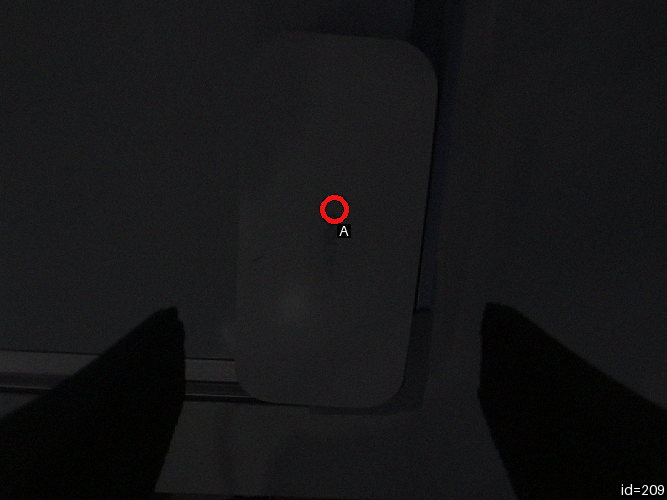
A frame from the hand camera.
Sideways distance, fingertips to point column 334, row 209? Right: 0.002 m.
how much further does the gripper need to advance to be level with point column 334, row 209 About 0.056 m.
